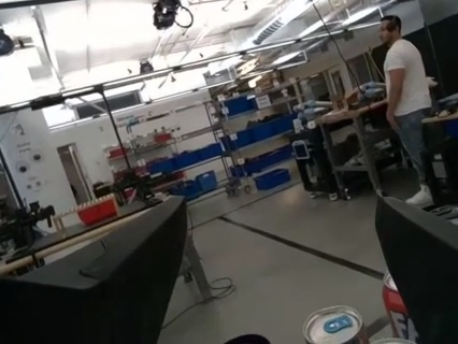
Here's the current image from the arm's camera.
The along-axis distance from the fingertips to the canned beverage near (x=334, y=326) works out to 13 centimeters.
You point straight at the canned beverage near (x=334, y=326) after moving 6 centimeters to the right and 19 centimeters down.
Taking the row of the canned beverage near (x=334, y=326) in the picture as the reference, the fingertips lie above it.
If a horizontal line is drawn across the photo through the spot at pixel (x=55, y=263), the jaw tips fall above it.
